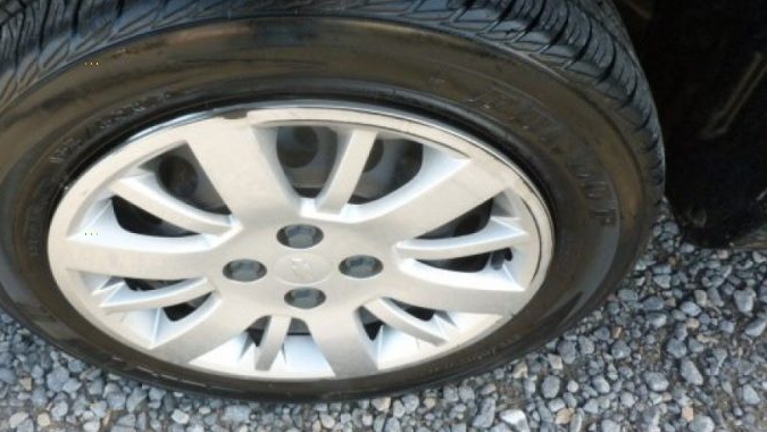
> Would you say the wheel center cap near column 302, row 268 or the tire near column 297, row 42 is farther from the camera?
The wheel center cap
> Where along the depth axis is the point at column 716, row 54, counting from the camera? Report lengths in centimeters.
113.2 centimeters
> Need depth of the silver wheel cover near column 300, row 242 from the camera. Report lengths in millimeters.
1060 millimeters
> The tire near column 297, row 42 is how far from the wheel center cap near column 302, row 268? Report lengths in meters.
0.238 meters
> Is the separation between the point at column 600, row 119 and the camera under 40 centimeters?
Nope
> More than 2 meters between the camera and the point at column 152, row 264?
Nope
